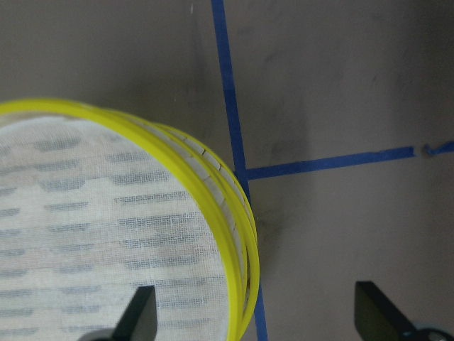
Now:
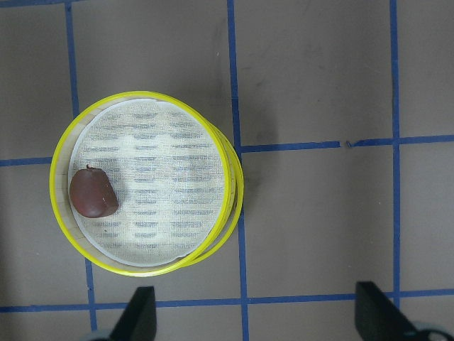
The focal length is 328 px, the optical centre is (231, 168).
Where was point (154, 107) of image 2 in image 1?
[68, 131]
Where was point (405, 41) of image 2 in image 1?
out of view
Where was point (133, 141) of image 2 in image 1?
[42, 196]
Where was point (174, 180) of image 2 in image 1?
[128, 266]
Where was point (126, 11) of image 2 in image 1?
out of view
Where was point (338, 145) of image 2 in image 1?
[411, 154]
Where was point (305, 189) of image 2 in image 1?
[358, 229]
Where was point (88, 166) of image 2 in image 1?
out of view
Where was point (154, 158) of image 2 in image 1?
[86, 226]
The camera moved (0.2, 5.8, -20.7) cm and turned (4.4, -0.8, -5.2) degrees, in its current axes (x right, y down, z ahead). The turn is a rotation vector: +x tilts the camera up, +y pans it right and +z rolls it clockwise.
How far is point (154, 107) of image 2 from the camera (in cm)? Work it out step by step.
Match in image 1: (68, 131)
Lens distortion: small
Corrected for the turn = (68, 131) rotated by (-4.4, 0.8, 5.2) degrees = (78, 142)
Shift in x = 78 - 154 = -76 px
Pixels from centre = 78 - 231 = -153 px
Depth = (focal length · move right - pixels from centre · move ahead) / shift = (328 · 0.2 - (-153) · (-20.7)) / (-76) = (65.6 - 3167.1) / (-76) = -3101.5 / (-76) = 40.8 cm
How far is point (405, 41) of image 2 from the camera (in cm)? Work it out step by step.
Match in image 1: out of view, so can't triangulate
Depth ≈ 48.0 cm
